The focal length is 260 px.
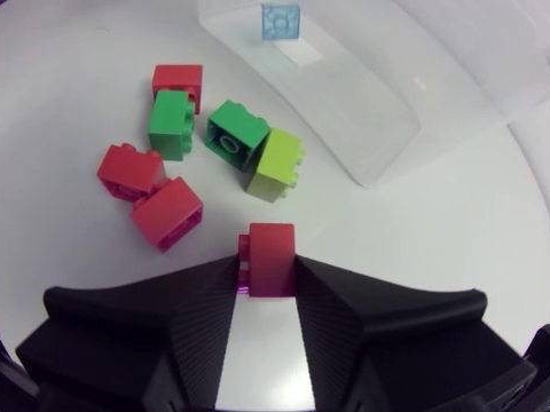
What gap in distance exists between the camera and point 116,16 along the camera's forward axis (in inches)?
7.08

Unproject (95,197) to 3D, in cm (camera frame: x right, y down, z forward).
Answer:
(-10.8, -0.4, 13.1)

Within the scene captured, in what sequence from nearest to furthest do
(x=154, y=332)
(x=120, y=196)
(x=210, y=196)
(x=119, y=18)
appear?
1. (x=154, y=332)
2. (x=120, y=196)
3. (x=210, y=196)
4. (x=119, y=18)

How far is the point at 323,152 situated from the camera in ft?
0.616

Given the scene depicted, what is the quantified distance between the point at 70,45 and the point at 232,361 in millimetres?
297

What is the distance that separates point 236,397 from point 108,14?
14.02 inches

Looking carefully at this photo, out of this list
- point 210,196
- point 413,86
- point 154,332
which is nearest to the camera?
point 154,332

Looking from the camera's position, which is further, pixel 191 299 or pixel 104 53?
pixel 104 53

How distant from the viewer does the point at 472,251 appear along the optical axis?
0.209m

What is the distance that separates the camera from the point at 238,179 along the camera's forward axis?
0.162m

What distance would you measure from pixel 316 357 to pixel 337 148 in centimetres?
15.7

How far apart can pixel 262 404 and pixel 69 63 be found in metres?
0.299

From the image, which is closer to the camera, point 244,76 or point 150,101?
point 150,101

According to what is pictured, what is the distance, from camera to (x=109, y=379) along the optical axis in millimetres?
28

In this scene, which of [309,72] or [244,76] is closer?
[244,76]

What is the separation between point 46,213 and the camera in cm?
11.6

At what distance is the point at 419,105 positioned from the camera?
10.08 inches

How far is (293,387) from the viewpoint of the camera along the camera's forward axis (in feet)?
0.420

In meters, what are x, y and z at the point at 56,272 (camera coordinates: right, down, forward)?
(-0.127, 0.041, 0.109)

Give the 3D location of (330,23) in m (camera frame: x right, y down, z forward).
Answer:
(0.071, -0.227, 0.263)

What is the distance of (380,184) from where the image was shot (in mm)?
194

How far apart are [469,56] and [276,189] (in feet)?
1.819

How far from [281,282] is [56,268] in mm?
130
